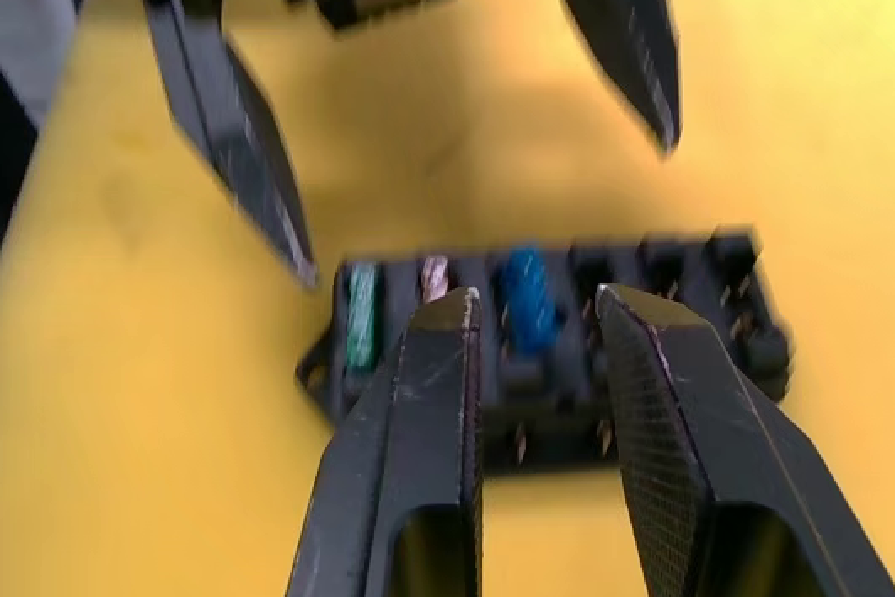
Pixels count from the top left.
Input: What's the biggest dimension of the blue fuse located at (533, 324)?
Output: 0.9in
